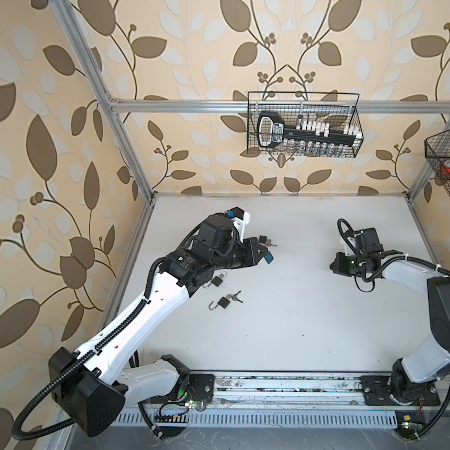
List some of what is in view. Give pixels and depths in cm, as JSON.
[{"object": "black padlock front keys", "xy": [224, 302], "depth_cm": 91.5}, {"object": "black socket set holder", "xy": [272, 130], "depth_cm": 85.8}, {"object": "red capped item", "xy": [449, 167], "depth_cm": 89.2}, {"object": "back wire basket", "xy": [279, 124], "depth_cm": 84.0}]
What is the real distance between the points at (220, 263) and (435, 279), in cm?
41.6
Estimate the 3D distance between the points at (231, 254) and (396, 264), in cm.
37.9
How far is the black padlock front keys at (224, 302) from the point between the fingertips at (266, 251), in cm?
29.5
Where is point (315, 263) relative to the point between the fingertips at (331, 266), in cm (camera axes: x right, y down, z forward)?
-5.1, -0.5, 2.8
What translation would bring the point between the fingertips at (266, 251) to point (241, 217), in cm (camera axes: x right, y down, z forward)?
-6.3, -8.8, -5.5
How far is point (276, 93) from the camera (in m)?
0.922
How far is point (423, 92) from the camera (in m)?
0.919
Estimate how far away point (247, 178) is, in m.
1.197
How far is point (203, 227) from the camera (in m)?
0.551
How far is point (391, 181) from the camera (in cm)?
120.0
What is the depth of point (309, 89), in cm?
91.1
